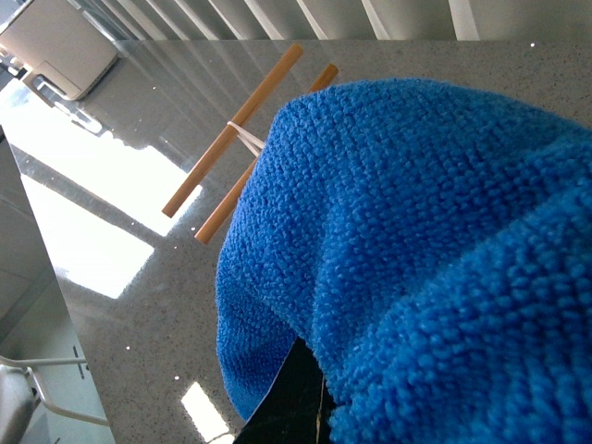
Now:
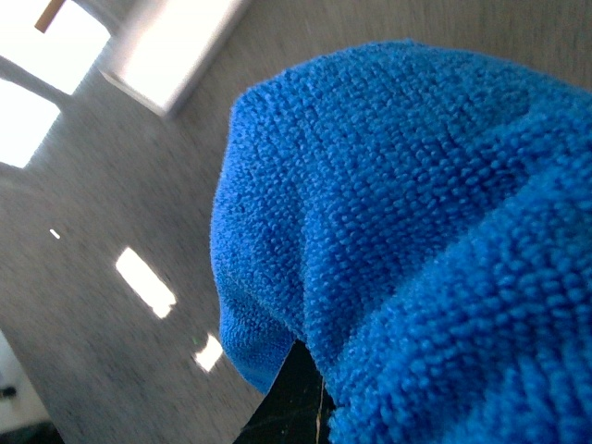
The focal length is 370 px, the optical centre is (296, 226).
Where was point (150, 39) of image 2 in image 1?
hidden
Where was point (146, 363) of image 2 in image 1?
out of view
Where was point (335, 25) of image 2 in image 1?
hidden
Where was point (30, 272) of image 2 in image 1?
[160, 407]
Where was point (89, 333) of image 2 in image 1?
out of view
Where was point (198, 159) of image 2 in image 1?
hidden
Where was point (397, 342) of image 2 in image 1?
moved
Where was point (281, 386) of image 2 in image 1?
on the gripper
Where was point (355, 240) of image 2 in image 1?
moved
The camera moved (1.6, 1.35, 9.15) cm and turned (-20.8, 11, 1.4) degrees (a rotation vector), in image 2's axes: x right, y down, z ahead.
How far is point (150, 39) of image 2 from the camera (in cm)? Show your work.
Same point in image 1: hidden, so can't triangulate
Depth: about 36.1 cm
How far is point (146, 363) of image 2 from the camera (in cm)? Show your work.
Same point in image 1: out of view, so can't triangulate
Depth: about 29.5 cm
